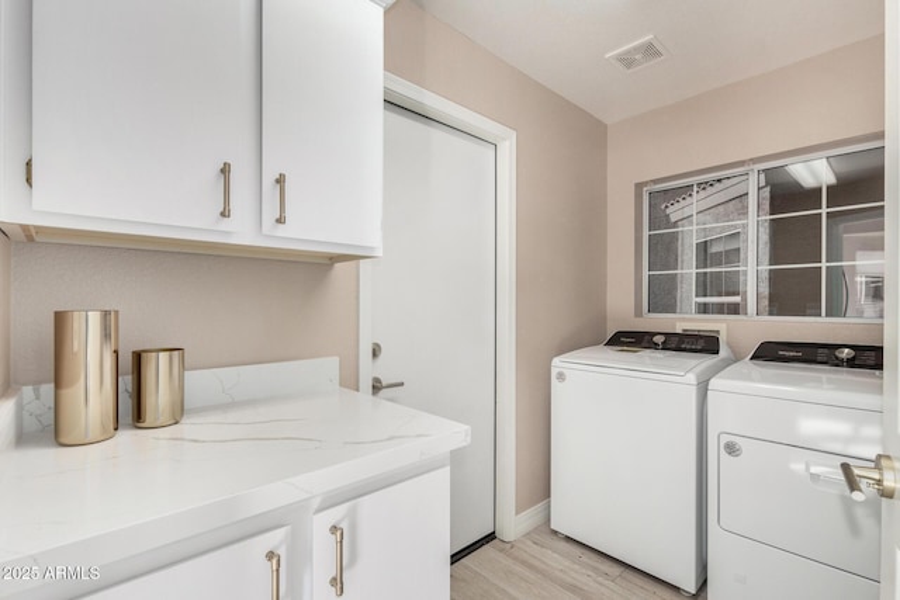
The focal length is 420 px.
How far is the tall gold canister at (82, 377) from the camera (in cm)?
88.7
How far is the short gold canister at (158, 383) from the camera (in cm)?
102.6
